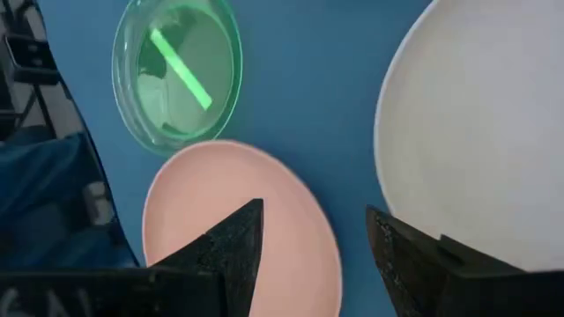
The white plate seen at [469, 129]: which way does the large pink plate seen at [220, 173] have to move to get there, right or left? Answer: right
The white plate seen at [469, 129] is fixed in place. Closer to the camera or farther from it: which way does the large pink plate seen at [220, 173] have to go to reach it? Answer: closer
